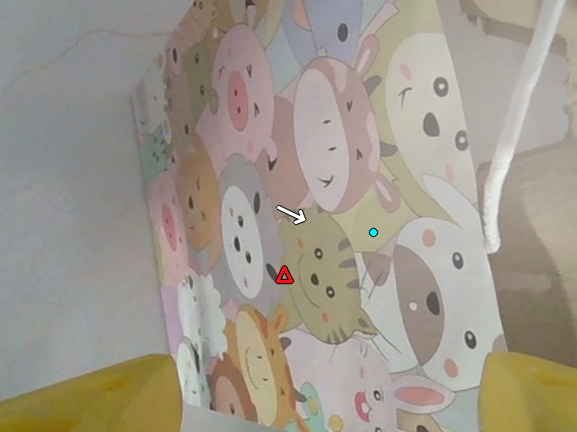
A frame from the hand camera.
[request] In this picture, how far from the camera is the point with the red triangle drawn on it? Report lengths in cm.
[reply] 21.5 centimeters
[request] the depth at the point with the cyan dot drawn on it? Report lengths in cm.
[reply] 16.7 centimeters
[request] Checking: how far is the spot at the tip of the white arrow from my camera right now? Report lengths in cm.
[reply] 19.9 centimeters
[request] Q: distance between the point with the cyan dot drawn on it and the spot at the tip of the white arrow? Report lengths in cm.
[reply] 3.8 centimeters
